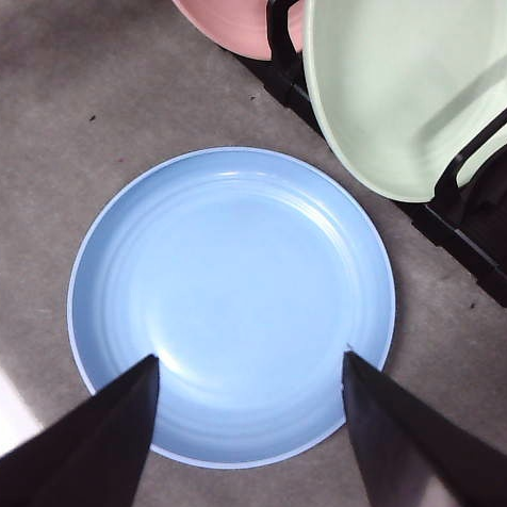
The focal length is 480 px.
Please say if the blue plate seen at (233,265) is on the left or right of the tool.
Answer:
left
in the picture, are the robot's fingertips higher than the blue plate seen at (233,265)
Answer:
no
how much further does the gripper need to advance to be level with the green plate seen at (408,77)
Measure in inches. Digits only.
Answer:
9
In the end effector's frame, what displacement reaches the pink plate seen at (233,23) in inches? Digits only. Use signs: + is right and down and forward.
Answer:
[+0, -4, +11]
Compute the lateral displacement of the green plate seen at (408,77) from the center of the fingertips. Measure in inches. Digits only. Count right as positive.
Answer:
+4
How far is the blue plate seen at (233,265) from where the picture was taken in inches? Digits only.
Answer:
13
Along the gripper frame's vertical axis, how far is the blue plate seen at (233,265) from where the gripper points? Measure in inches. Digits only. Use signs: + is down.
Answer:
+2
